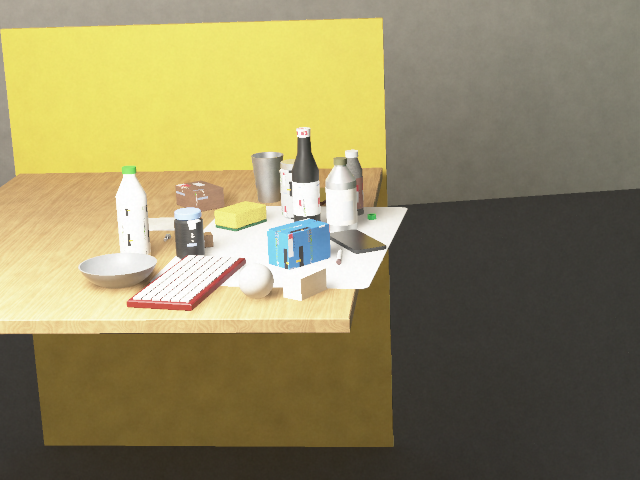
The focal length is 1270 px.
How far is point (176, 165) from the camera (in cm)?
349.9
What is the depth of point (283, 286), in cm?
239.1
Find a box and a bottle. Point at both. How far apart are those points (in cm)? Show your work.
Box: pixel (298, 243), depth ≈ 256.7 cm
Bottle: pixel (305, 180), depth ≈ 279.1 cm
Gap across the image ≈ 13.8 cm
Depth gap = 279.1 − 256.7 = 22.4 cm
Total distance = √(gap across the image² + depth gap²) = √(13.8² + 22.4²) = 26.3 cm
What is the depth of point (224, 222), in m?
2.88
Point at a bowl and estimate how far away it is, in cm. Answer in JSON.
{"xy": [117, 266], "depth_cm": 257.4}
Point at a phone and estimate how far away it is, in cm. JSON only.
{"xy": [356, 241], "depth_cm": 271.7}
